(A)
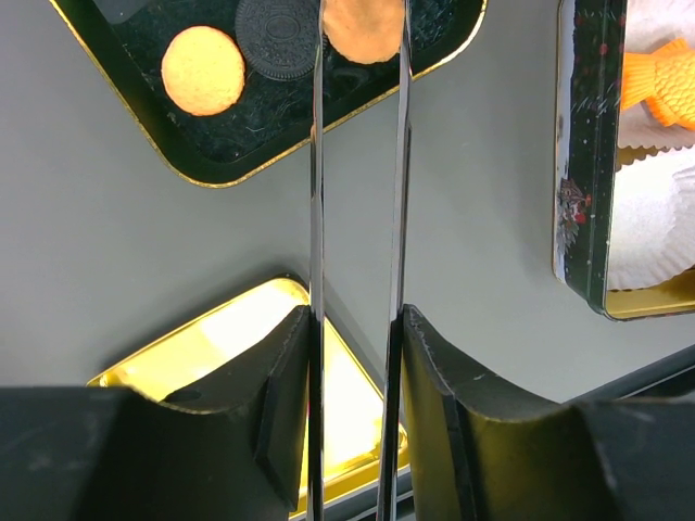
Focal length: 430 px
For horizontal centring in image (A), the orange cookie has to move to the right.
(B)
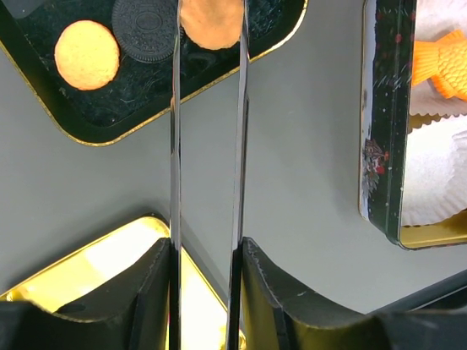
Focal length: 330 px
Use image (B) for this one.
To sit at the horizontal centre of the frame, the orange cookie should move right.
